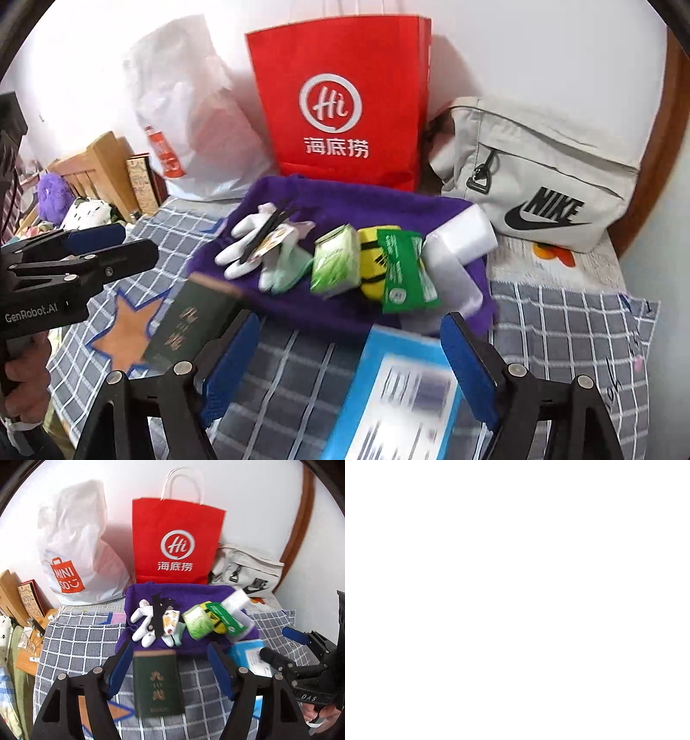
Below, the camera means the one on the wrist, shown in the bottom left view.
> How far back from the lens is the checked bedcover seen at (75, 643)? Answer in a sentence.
The depth of the checked bedcover seen at (75, 643) is 10.4 in.
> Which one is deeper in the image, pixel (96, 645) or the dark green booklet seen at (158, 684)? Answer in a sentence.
Of the dark green booklet seen at (158, 684) and pixel (96, 645), the camera is farther from pixel (96, 645).
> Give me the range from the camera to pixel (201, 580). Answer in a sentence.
From where the picture was taken, pixel (201, 580) is about 16.1 in away.
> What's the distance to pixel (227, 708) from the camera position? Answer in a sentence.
The estimated depth of pixel (227, 708) from the camera is 8.2 in.
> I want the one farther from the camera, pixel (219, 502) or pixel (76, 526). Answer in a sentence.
Between pixel (219, 502) and pixel (76, 526), the object deeper in the scene is pixel (219, 502).
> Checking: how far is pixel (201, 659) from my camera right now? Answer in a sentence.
Pixel (201, 659) lies at roughly 11.2 in from the camera.
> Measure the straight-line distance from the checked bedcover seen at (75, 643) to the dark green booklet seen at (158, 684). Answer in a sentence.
A straight line from the checked bedcover seen at (75, 643) to the dark green booklet seen at (158, 684) would be 9.3 in long.
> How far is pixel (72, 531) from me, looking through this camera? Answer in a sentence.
From the lens, pixel (72, 531) is about 6.6 in away.
